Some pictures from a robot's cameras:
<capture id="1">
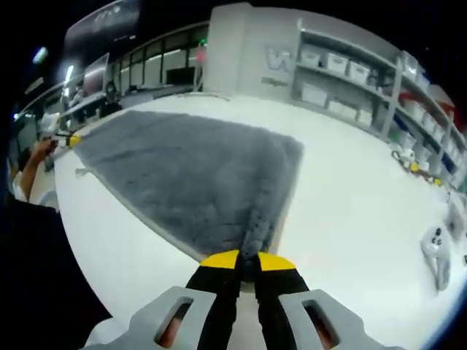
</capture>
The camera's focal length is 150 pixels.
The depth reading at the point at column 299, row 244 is 13.3 cm.
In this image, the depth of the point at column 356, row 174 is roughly 26.0 cm.
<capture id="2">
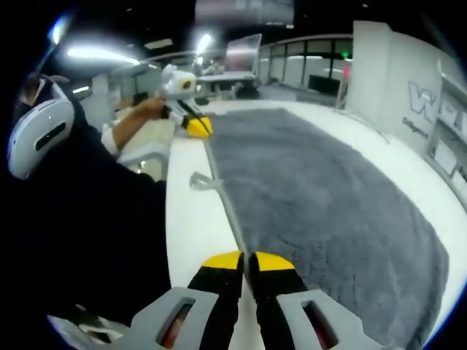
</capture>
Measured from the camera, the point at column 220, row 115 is 45.1 cm away.
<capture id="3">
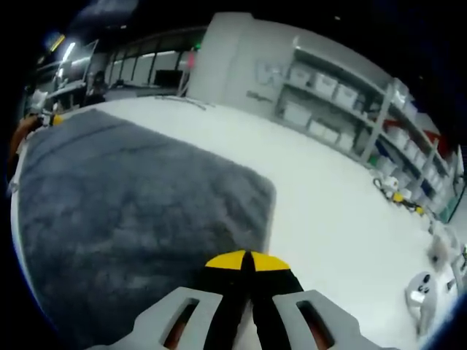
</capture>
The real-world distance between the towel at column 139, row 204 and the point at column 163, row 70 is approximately 386.8 cm.
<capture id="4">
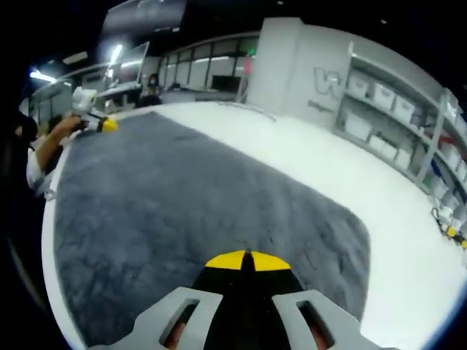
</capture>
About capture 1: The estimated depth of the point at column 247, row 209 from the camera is 15.8 cm.
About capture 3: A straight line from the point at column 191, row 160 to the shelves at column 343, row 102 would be 217.3 cm long.
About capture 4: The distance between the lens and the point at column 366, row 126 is 151.5 cm.
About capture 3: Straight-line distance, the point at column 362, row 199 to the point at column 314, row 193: 20.5 cm.
